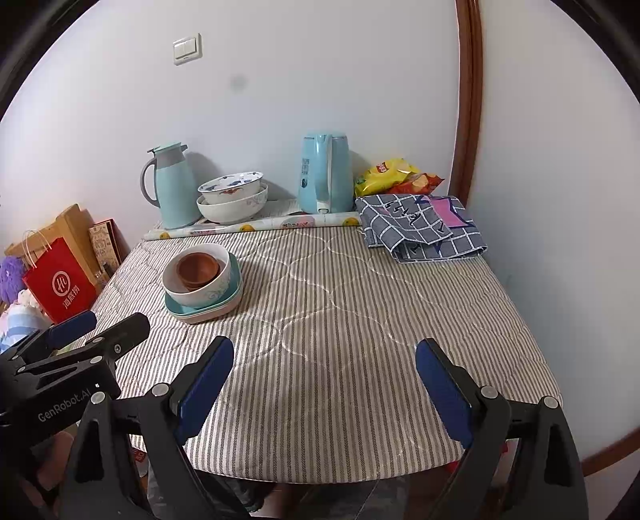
- Suppose another picture is butted against this photo's right edge. Is the light blue thermos jug nearer that shared border than the opposite edge?
- no
- If the photo were flipped vertically, which side would the light blue thermos jug be on, left or right?
- left
